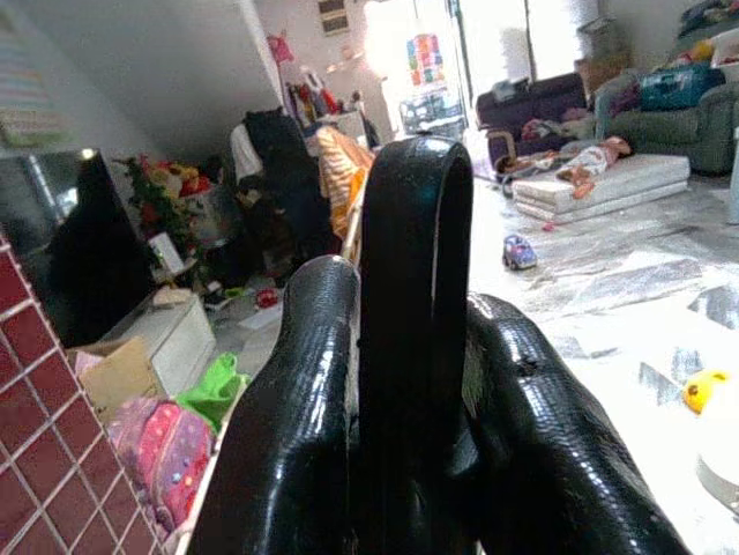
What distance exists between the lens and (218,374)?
103.1 centimetres

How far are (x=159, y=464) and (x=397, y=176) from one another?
81.8 cm

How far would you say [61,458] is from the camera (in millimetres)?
415

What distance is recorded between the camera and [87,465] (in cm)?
44.7

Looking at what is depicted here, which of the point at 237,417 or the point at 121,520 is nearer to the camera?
the point at 237,417

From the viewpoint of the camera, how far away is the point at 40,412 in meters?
0.407

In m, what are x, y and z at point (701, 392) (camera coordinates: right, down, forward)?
(0.799, 0.281, 1.131)

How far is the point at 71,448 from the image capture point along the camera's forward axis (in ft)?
1.417

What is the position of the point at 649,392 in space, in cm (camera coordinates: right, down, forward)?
(74.7, 31.2, 125.7)

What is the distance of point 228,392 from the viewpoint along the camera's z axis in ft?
3.124

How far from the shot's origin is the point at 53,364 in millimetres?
443

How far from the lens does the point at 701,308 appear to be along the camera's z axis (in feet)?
5.050

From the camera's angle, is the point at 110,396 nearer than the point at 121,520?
No

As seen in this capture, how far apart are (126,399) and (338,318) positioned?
968 mm

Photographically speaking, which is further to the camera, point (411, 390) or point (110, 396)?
point (110, 396)

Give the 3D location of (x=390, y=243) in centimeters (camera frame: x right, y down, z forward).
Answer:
(0.3, -0.5, 7.5)

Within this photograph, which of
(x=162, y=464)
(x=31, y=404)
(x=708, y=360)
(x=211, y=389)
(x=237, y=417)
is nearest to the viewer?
(x=237, y=417)

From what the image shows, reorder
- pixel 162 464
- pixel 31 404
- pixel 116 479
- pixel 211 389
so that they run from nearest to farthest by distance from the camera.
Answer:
pixel 31 404 → pixel 116 479 → pixel 162 464 → pixel 211 389

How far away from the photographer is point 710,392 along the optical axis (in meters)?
1.107

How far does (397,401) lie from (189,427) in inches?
34.32

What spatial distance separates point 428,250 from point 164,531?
832 millimetres

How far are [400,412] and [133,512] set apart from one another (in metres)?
0.565

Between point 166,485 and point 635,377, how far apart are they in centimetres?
122.4
